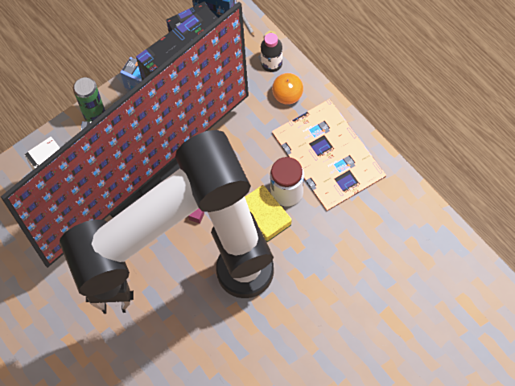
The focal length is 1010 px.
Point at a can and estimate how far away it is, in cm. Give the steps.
Location: (88, 98)
Edges: (78, 102), (99, 94)
Apparent span = sqrt((99 - 78)^2 + (102 - 94)^2) = 22 px
Actual span: about 4.9 cm
Depth = focal length * actual span / apparent span = 1010 * 4.9 / 22 = 225.0 cm
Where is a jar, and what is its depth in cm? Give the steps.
Location: (286, 181)
Edges: (270, 181), (302, 181)
Apparent span = 302 - 270 = 32 px
Actual span: about 7.0 cm
Depth = focal length * actual span / apparent span = 1010 * 7.0 / 32 = 220.9 cm
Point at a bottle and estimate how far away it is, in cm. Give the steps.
Location: (271, 53)
Edges: (261, 52), (282, 52)
Apparent span = 282 - 261 = 21 px
Actual span: about 4.9 cm
Depth = focal length * actual span / apparent span = 1010 * 4.9 / 21 = 235.7 cm
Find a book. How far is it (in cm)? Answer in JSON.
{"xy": [329, 154], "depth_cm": 232.0}
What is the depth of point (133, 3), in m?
3.330
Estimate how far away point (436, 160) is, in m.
3.067
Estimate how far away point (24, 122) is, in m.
3.161
